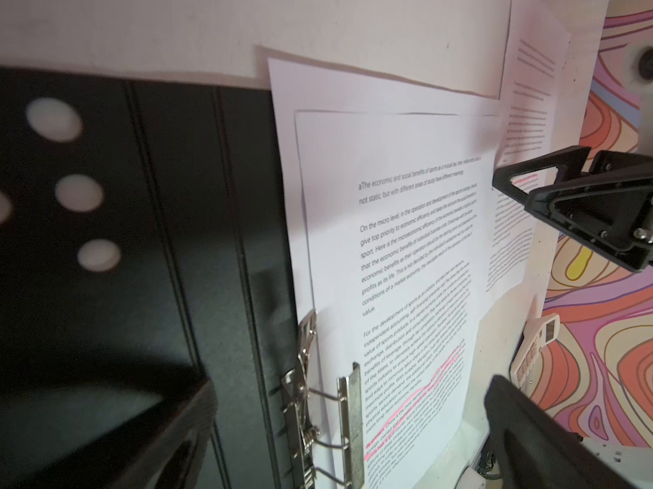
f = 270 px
Let me check the distance from the surface at (x=526, y=104) to the surface at (x=329, y=191). Answer in millimeters.
approx. 277 mm
How far back from the lens is the surface at (x=54, y=93) (millimeters)?
approx. 62 mm
Give the depth of the surface at (x=52, y=153) relative to the camera. Answer in millimeters.
approx. 64 mm
I need the actual distance from the surface at (x=52, y=153) to the surface at (x=357, y=54), not the on-screen one. Answer in millimeters.
approx. 104 mm
